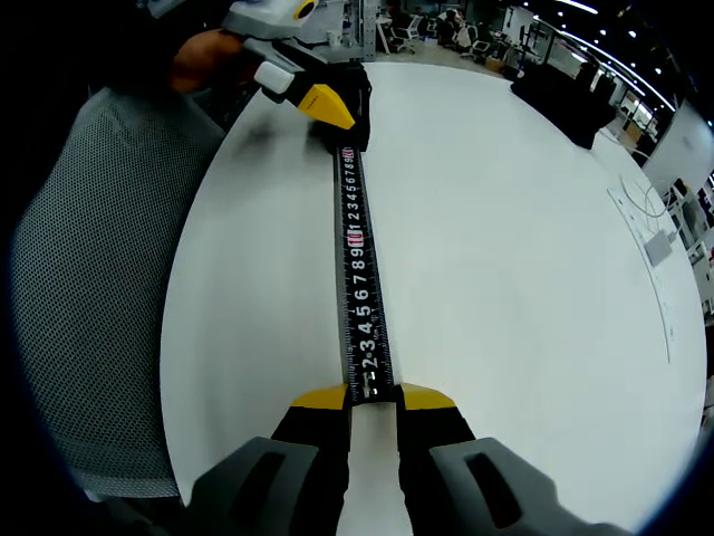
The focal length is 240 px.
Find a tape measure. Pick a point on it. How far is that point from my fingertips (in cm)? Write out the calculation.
Where the fingertips would meet: pixel (373, 381), depth ≈ 12.5 cm
Tape measure: pixel (365, 341), depth ≈ 12.5 cm
Forward = object depth - fingertip depth = 12.5 - 12.5 = 0.0 cm
Right of the fingertips ≈ -0.5 cm
Down from the fingertips ≈ -2.5 cm
Distance = √(forward² + right² + down²) = √(0.0² + (-0.5)² + (-2.5)²) = 2.5 cm
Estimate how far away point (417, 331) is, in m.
0.138
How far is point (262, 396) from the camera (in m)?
0.121
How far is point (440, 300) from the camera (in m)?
0.146
